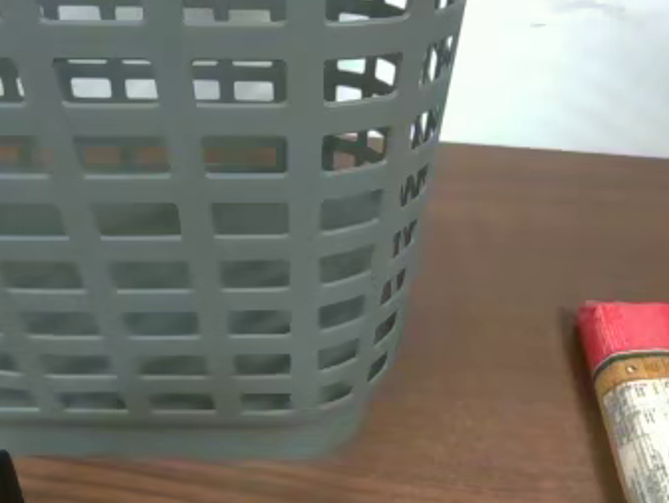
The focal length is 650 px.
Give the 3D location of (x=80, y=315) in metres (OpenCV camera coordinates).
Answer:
(-0.093, 0.023, 0.241)

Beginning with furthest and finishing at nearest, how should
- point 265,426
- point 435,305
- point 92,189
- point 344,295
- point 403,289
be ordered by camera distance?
1. point 435,305
2. point 265,426
3. point 403,289
4. point 344,295
5. point 92,189

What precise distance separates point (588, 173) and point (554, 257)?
0.154m

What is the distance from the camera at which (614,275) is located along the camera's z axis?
0.430 meters

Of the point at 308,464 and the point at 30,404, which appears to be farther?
the point at 308,464

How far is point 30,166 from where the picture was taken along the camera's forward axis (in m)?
0.198

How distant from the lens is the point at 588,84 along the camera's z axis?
566 mm

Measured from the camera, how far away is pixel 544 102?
58.2cm

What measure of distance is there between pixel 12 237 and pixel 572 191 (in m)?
0.445

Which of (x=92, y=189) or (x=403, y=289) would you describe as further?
(x=403, y=289)

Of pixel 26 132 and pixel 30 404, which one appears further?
pixel 30 404

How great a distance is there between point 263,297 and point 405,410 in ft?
0.450

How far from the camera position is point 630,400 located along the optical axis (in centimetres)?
29.6

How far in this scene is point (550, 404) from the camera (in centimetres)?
33.1

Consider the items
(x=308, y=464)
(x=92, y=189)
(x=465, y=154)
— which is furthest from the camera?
(x=465, y=154)

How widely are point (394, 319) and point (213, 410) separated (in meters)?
0.084

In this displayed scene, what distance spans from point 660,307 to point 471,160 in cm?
26.5

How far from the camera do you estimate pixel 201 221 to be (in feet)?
0.664

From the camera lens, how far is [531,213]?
49.8 cm

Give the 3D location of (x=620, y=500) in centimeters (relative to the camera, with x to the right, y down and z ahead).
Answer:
(12.9, 11.2, 28.2)

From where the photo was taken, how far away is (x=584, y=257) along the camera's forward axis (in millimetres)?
446

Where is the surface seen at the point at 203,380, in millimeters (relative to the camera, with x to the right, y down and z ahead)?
(-51, 51, 256)

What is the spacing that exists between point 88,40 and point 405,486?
0.223 m
